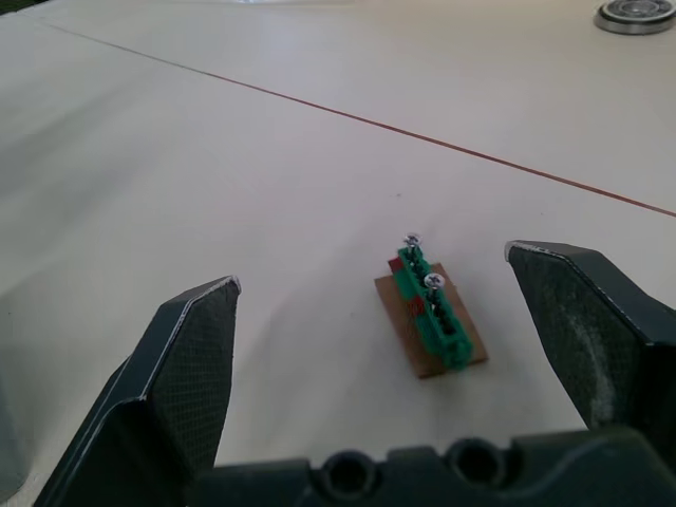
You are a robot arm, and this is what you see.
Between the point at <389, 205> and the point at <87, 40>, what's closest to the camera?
Going with the point at <389, 205>.
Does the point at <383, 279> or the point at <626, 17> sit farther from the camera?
Probably the point at <626, 17>.
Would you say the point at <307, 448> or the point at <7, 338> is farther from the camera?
The more distant is the point at <7, 338>.
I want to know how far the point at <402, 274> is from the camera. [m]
Looks like 0.14 metres.
